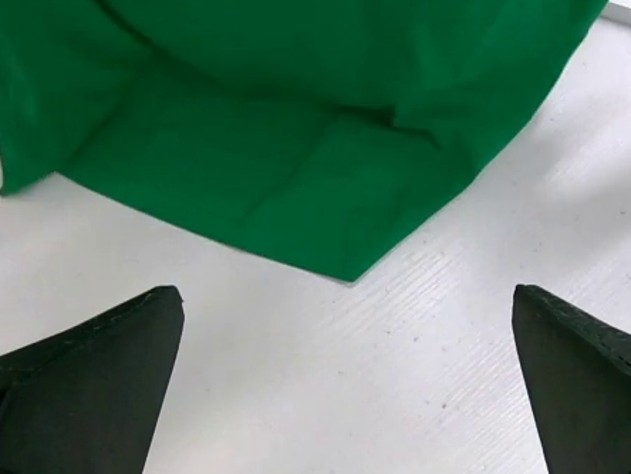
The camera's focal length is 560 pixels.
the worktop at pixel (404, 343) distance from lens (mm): 387
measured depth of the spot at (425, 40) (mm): 333
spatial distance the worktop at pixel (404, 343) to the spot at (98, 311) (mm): 224
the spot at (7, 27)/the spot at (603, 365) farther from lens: spot at (7, 27)
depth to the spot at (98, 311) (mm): 421
